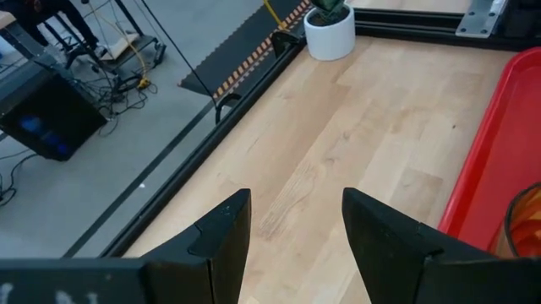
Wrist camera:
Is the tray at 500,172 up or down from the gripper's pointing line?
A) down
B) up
A) down
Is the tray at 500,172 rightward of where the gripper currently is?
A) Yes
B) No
A) Yes
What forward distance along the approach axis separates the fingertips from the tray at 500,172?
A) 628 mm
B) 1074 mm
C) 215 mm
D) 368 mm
C) 215 mm
